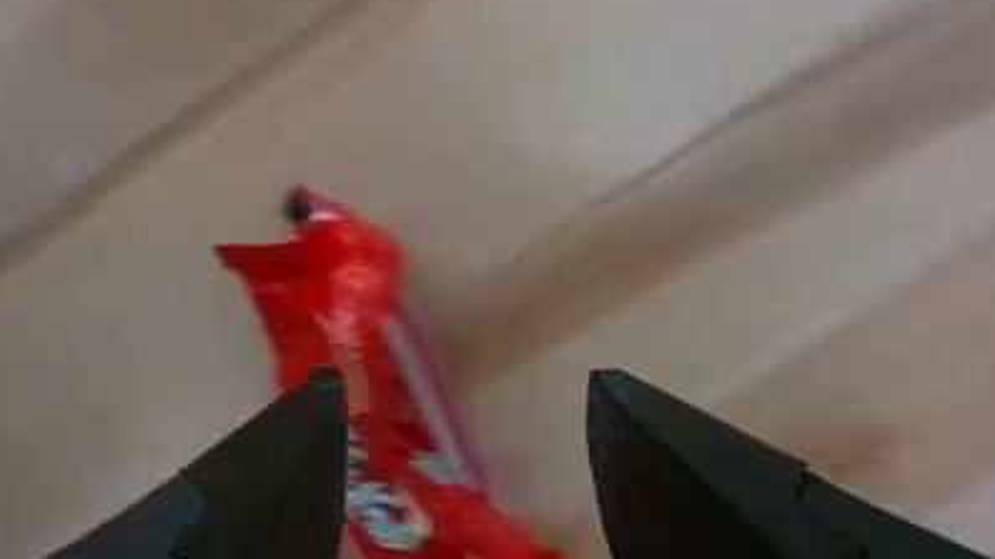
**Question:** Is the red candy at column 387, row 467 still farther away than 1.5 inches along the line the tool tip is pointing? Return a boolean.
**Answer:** false

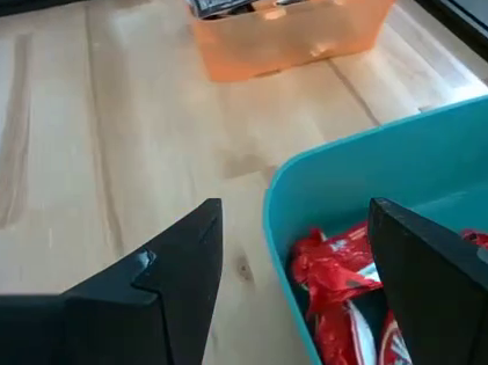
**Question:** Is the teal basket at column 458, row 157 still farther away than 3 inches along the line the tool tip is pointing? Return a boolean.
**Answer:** true

